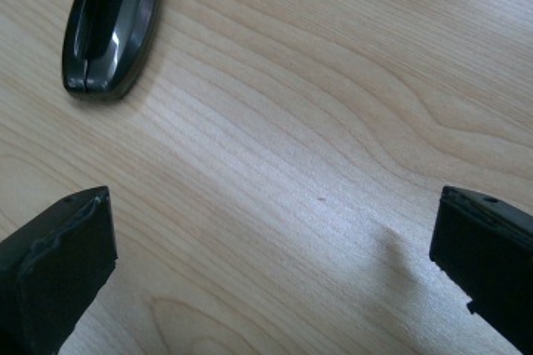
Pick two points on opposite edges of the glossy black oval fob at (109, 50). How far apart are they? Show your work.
Actual span ≈ 3.6 cm
Opposite edges: (62, 50), (147, 50)
Span in the image = 147 - 62 = 85 px
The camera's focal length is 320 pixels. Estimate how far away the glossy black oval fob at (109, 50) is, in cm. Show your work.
Depth = focal length · actual span / span in the image = 320 · 3.6 / 85 = 13.6 cm
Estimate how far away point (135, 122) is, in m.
0.14
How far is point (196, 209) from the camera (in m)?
0.13
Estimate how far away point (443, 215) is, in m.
0.08
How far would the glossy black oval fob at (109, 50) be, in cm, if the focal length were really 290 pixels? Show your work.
Depth = focal length · actual span / span in the image = 290 · 3.6 / 85 = 12.3 cm
